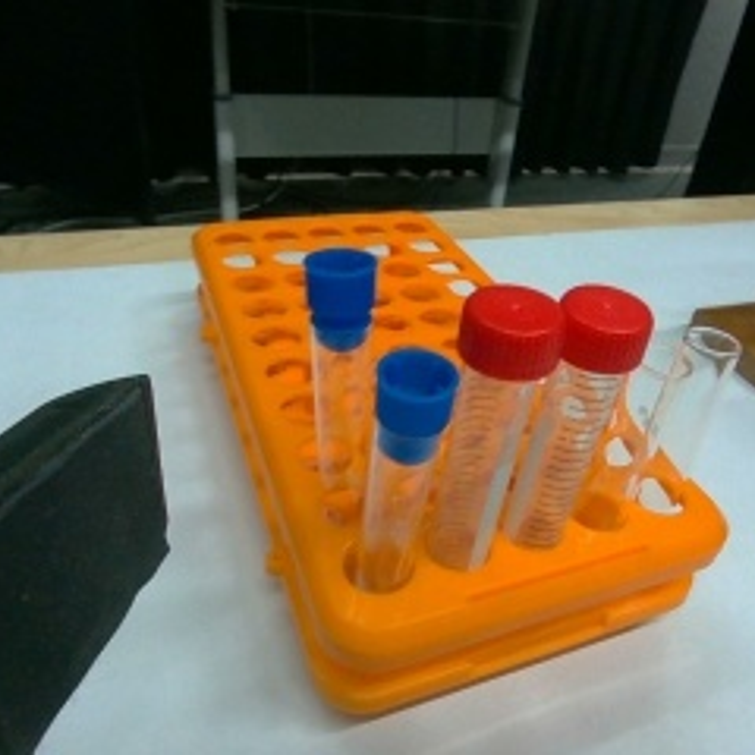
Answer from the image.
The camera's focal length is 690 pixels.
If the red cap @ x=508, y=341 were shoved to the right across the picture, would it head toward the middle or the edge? the edge
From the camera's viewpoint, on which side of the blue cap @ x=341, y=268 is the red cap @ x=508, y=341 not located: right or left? left
